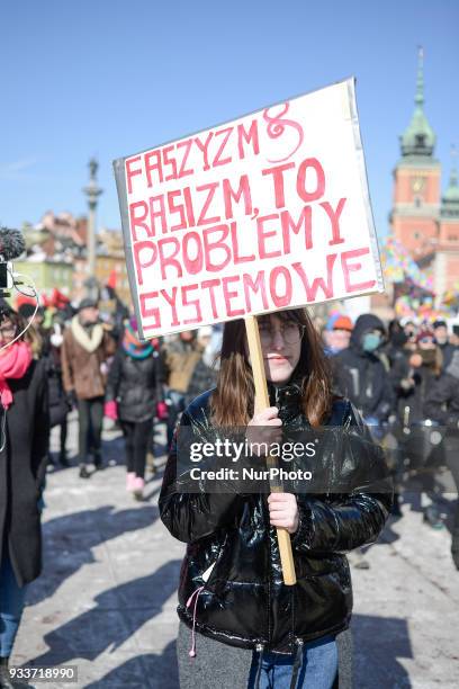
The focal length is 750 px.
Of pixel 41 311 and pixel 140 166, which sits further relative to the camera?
pixel 41 311

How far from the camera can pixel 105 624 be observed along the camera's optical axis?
455 cm

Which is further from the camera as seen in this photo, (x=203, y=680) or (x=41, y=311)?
(x=41, y=311)

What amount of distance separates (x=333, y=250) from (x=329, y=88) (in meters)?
0.47

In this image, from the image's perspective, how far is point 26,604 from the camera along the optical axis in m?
4.86

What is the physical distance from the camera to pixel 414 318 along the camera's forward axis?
1920 centimetres

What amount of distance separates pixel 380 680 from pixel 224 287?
8.33 feet

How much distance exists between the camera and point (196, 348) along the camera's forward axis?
398 inches

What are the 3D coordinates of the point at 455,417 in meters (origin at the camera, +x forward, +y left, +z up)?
(5.99, -1.81, -0.58)

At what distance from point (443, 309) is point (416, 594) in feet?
51.6

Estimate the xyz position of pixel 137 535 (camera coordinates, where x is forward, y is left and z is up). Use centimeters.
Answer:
(635, 78, -162)

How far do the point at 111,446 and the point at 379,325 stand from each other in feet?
17.1

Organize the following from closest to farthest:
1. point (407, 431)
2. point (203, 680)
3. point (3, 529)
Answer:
point (203, 680) < point (3, 529) < point (407, 431)

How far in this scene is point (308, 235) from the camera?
2.29 m

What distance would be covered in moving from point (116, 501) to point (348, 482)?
217 inches

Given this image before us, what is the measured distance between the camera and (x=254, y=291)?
2.35 metres

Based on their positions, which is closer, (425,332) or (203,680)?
(203,680)

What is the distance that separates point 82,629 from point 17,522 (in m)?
1.28

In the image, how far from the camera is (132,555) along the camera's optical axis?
5.83 m

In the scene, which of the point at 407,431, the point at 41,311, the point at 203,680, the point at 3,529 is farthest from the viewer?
the point at 41,311

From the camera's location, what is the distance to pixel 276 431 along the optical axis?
7.07 feet

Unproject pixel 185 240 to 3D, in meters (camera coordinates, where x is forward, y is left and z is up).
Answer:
(2.50, 0.15, 0.35)

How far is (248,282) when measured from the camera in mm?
2367
